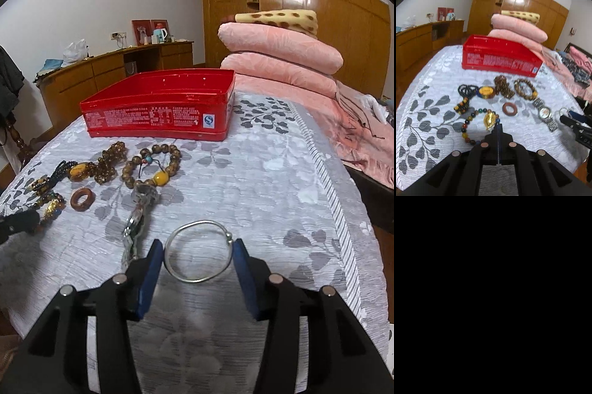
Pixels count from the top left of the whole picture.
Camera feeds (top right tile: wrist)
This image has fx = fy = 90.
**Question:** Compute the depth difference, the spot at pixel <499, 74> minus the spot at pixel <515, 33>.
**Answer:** -55.5 cm

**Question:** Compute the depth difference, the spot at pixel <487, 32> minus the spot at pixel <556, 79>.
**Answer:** 273.0 cm

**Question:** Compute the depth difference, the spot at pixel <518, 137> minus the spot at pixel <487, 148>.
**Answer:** 7.3 cm

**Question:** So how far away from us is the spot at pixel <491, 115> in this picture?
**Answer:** 15.3 cm

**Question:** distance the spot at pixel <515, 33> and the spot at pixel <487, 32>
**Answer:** 303.4 cm

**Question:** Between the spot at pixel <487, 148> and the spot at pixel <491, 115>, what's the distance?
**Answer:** 8.8 cm

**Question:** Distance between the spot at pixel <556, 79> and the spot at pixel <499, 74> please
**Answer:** 28.1 cm

